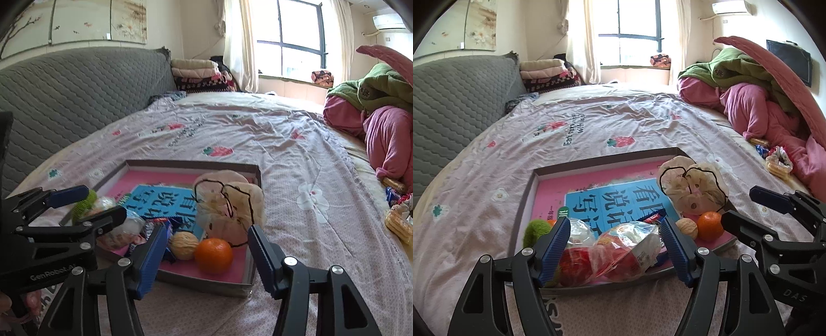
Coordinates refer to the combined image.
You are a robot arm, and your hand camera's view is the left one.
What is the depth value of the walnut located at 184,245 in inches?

~6.5 inches

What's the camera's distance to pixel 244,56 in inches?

~83.2 inches

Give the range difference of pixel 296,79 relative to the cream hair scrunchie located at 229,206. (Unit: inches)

~79.7 inches

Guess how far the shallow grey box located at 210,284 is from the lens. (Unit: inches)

~5.0 inches

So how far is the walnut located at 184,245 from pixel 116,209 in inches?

~3.2 inches

